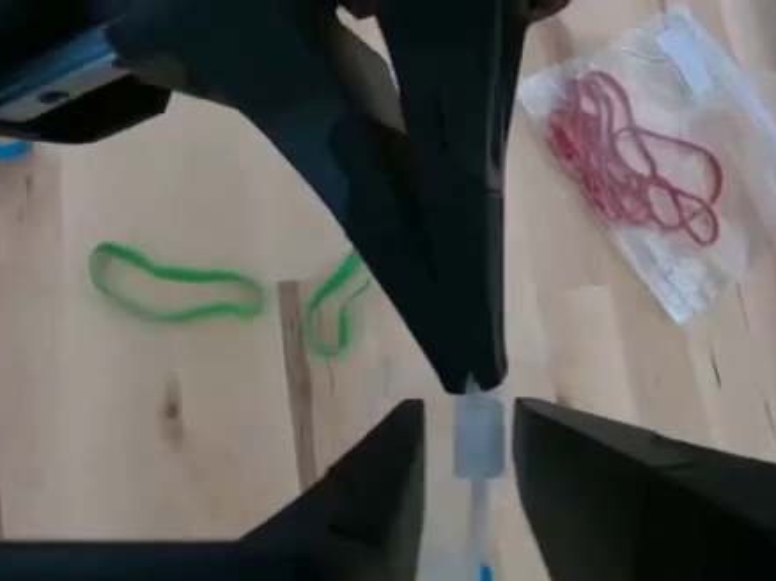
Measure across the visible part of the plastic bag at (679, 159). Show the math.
Real size ≈ 15.6 cm
Opposite edges: (599, 51), (753, 259)
Apparent size = √((753 - 599)² + (259 - 51)²) = 259 px
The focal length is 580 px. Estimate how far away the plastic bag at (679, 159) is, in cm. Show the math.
Distance from the camera = focal length × real size / apparent size = 580 × 15.6 / 259 = 34.9 cm
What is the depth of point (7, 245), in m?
0.246
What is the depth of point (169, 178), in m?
0.268
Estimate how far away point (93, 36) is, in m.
0.096
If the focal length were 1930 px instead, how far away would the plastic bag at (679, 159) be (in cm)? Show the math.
Distance from the camera = focal length × real size / apparent size = 1930 × 15.6 / 259 = 116.2 cm
